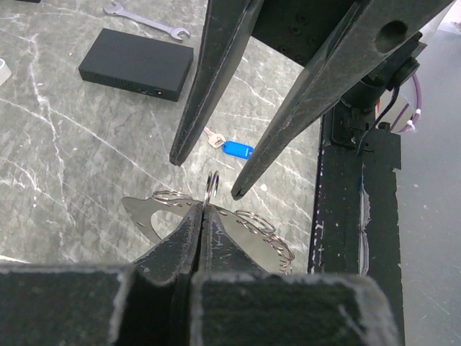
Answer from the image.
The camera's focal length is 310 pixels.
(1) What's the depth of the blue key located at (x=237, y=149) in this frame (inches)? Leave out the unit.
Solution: 18
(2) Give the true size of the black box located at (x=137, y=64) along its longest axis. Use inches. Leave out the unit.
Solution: 6
